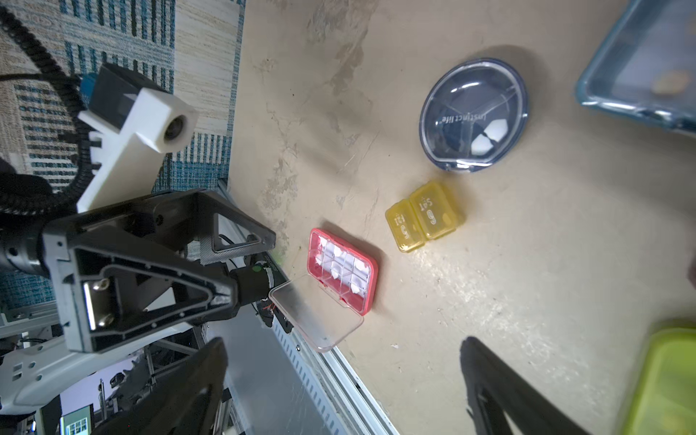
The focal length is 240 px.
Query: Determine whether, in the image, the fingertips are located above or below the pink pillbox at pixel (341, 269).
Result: Below
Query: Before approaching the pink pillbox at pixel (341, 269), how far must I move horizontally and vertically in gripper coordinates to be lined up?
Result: 0.005 meters left / 0.103 meters down
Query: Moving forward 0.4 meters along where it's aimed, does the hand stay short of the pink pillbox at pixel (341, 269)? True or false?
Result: False
